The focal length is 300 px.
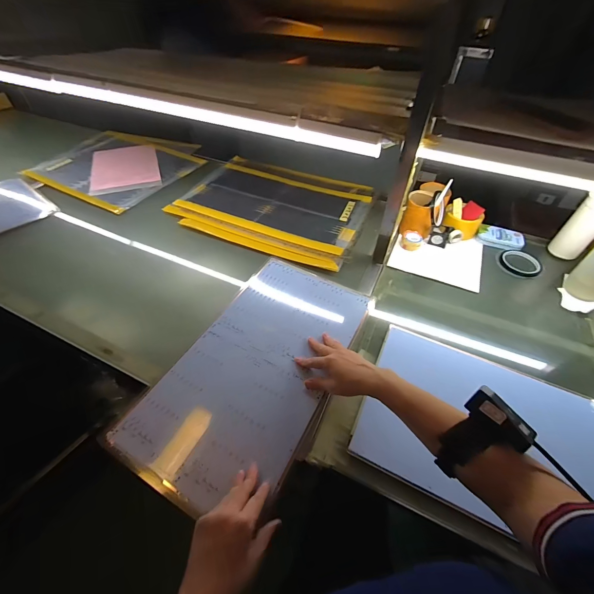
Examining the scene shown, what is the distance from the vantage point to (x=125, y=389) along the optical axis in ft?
1.95

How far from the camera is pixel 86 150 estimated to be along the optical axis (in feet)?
3.79

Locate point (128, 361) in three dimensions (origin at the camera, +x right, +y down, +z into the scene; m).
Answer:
(-0.320, 0.123, 0.563)

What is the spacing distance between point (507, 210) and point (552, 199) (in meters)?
0.41

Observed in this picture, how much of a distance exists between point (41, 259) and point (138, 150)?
0.55 m

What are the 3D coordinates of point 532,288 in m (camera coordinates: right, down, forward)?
(0.572, -0.019, 0.719)

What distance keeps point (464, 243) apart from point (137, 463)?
89.5 centimetres

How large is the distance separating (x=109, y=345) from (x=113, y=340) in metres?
0.02

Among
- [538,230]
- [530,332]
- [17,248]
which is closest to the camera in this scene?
[530,332]

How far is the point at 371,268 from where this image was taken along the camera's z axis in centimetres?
74.3

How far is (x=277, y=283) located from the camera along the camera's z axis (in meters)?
0.70

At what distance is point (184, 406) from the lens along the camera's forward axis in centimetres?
49.1

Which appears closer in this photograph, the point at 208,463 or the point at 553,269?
the point at 208,463

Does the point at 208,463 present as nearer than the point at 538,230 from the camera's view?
Yes

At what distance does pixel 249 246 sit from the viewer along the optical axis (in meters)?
0.79

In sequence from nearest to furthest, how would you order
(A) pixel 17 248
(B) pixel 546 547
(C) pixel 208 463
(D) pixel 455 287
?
1. (B) pixel 546 547
2. (C) pixel 208 463
3. (D) pixel 455 287
4. (A) pixel 17 248

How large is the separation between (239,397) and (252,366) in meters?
0.06

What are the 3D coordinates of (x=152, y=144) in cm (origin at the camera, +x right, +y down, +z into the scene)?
(-59.2, -62.4, 121.4)

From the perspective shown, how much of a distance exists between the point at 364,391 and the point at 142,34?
158.9cm

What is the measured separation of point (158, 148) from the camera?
118.6 cm

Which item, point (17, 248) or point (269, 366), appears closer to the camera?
point (269, 366)

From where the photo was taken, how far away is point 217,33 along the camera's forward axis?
4.157ft

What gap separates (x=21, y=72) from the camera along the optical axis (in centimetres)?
84.7
